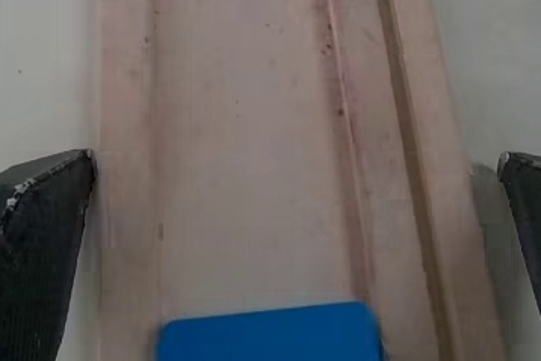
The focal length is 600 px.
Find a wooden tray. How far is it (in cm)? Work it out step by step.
Pixel: (283, 163)
Endpoints: (100, 151), (461, 151)
Apparent size = 461 − 100 = 361 px
Physical size ≈ 5.9 cm
Depth = focal length × physical size / apparent size = 600 × 5.9 / 361 = 9.8 cm
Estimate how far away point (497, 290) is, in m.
0.099
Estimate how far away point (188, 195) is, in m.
0.099
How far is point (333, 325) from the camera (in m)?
0.088
